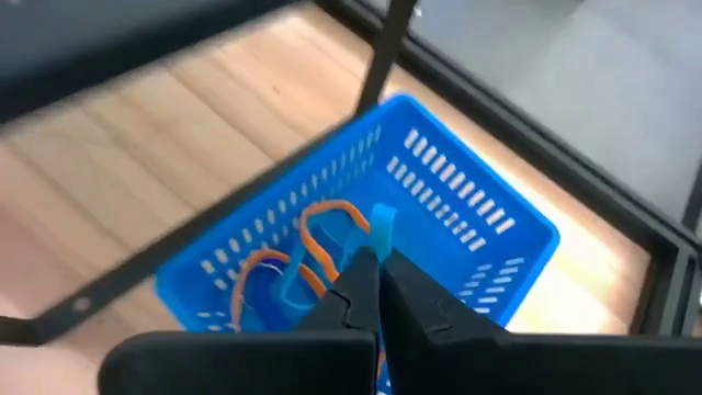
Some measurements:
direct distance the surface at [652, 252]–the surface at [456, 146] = 0.182 metres
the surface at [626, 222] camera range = 0.250 metres
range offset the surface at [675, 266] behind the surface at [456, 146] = 0.045 metres
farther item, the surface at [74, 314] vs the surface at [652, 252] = the surface at [652, 252]
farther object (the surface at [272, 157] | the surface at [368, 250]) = the surface at [272, 157]
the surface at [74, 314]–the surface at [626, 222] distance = 0.342 metres
